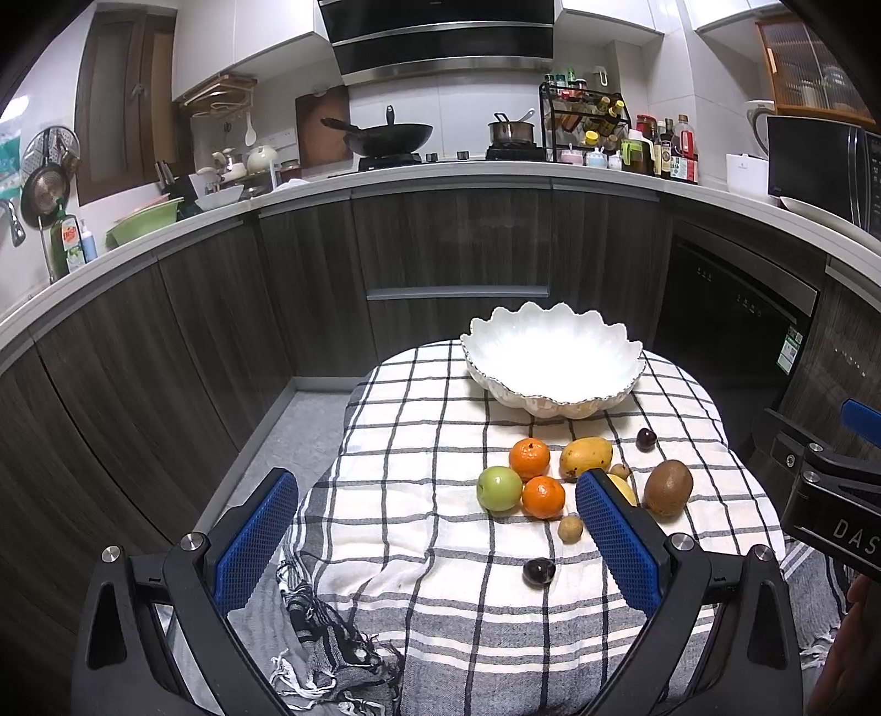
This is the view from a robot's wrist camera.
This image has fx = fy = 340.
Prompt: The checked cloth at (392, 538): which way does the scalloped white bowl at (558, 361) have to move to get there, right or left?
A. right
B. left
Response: B.

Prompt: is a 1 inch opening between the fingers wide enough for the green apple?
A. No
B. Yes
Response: A.

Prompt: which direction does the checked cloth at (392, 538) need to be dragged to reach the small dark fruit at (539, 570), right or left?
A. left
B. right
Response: B.

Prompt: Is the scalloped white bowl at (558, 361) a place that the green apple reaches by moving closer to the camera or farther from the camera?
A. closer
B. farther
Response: B.

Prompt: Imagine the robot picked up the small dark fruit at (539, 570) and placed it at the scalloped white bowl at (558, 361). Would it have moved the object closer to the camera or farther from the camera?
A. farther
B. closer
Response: A.

